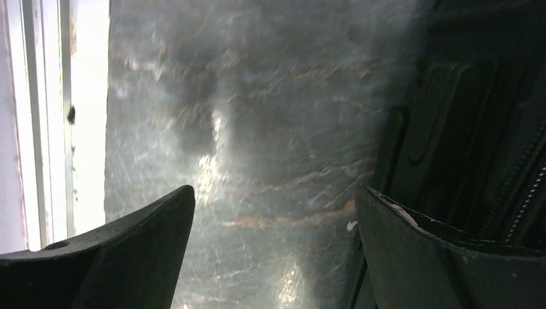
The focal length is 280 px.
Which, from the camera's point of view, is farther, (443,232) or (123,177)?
(123,177)

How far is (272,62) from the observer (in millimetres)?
168

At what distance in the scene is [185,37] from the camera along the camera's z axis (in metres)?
0.16

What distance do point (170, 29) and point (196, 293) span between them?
0.20m

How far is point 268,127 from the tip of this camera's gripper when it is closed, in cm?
5.1

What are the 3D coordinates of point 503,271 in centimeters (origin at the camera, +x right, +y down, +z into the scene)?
(4.2, 2.2, 5.2)

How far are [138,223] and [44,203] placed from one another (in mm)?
198

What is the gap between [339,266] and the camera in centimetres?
23.6

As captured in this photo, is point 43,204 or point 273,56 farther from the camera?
point 43,204

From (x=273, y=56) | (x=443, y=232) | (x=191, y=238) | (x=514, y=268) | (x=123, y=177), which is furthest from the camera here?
(x=191, y=238)

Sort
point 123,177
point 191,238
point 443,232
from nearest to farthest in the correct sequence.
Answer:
1. point 443,232
2. point 123,177
3. point 191,238

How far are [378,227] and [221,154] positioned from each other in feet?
0.37

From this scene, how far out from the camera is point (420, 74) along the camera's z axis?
0.589 ft

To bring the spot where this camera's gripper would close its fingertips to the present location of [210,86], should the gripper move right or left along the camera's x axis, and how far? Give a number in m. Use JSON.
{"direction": "left", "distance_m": 0.039}

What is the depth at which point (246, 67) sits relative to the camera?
0.551 ft

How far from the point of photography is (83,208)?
0.20m

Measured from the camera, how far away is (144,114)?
0.17 meters

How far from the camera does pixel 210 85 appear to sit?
6.69 inches

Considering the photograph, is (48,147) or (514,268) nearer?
(514,268)

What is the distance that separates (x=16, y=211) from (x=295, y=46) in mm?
269

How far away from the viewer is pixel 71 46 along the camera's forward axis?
0.16m

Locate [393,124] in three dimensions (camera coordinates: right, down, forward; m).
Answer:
(0.078, -0.021, 0.187)

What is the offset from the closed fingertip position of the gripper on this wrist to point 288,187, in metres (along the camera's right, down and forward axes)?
(0.010, 0.004, 0.053)

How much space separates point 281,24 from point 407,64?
8.4 centimetres

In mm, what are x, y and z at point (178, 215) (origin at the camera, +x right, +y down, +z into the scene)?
(-44, 27, 123)

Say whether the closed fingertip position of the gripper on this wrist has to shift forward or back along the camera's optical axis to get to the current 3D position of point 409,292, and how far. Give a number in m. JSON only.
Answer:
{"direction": "back", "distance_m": 0.061}

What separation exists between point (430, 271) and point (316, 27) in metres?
0.14
